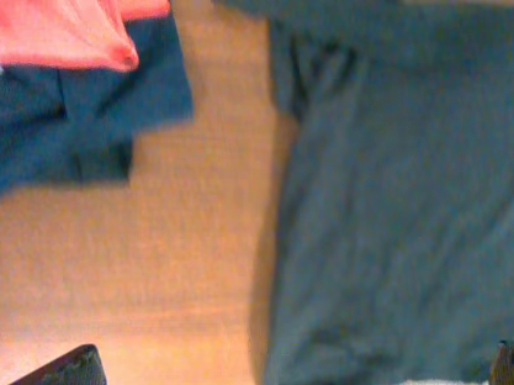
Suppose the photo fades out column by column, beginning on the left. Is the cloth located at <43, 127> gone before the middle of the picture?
yes
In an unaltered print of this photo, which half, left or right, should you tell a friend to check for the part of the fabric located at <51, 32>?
left
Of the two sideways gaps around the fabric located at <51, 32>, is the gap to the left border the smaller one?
yes
